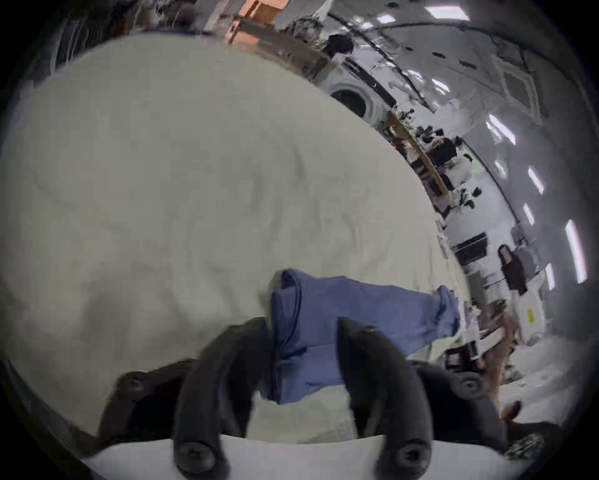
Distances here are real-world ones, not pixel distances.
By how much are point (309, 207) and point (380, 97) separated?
1.50 meters

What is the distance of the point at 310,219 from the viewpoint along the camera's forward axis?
0.688ft

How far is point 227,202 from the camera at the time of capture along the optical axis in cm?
15.3

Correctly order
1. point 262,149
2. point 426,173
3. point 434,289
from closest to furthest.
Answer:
point 262,149, point 434,289, point 426,173

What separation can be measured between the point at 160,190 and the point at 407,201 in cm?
66.1

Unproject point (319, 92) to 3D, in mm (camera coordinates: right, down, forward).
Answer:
(79, -598, 553)

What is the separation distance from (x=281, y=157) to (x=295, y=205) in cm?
7.5

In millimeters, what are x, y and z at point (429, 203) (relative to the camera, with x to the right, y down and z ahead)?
(865, -246, 967)

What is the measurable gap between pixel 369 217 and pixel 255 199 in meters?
0.22

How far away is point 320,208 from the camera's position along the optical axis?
23.0cm

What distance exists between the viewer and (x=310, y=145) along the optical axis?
0.928 feet

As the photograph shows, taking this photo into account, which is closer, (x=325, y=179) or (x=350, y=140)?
(x=325, y=179)

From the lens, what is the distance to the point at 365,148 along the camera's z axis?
1.597 ft

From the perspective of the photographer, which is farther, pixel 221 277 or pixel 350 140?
pixel 350 140

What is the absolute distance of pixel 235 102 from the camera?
0.692 ft

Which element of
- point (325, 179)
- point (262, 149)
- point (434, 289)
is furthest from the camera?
point (434, 289)

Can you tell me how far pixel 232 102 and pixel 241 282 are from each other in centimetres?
26.3

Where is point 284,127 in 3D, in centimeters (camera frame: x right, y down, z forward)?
(-2.6, -18.8, 25.8)

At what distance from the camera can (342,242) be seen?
0.759 ft

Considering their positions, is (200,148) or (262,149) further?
(262,149)

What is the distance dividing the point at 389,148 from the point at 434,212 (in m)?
0.55

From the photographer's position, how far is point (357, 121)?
0.66 meters

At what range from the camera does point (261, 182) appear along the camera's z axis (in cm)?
18.6
